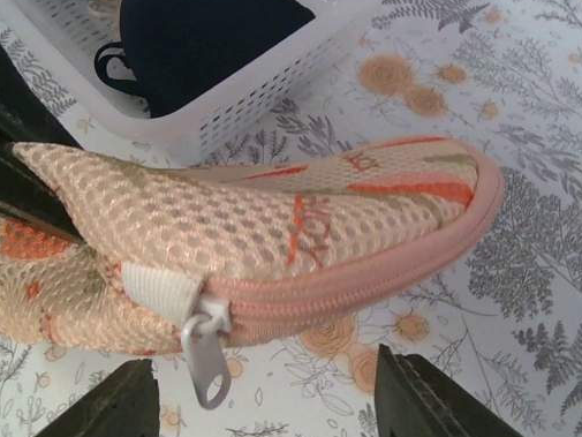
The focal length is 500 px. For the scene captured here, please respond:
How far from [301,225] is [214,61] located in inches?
11.96

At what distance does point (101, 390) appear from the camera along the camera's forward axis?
0.243 ft

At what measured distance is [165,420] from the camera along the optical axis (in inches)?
3.31

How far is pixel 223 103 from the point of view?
0.918 feet

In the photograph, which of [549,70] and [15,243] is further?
[549,70]

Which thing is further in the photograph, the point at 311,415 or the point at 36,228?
the point at 311,415

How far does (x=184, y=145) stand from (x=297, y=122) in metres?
0.111

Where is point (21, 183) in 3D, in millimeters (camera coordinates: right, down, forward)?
(-57, -7, 101)

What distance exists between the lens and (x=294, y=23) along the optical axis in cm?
37.3

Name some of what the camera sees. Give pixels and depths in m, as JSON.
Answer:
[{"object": "zip", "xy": [352, 292], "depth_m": 0.088}]

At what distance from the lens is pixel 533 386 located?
0.311 m

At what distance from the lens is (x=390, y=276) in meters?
0.091

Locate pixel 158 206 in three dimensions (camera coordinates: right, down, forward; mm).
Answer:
(-24, -2, 90)

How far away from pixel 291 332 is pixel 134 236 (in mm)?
34

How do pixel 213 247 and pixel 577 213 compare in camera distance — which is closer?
pixel 213 247

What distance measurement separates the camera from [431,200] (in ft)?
0.336

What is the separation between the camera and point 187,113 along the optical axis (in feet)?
0.899

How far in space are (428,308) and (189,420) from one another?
16.8cm
